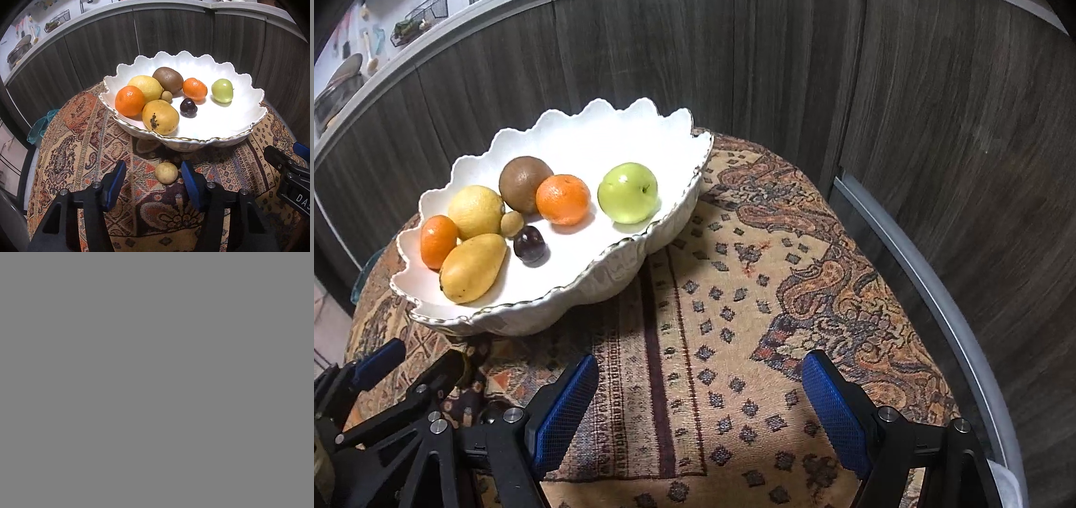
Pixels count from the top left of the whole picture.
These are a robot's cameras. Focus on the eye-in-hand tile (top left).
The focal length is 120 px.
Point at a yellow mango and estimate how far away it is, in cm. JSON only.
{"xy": [160, 117], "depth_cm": 13.8}
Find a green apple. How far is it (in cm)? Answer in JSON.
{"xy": [222, 90], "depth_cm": 18.2}
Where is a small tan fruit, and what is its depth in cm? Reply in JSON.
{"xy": [167, 96], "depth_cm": 20.5}
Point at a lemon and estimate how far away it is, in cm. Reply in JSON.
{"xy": [145, 85], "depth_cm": 18.2}
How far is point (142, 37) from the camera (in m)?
0.49
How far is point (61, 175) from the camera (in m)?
0.14
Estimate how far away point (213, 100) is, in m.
0.22
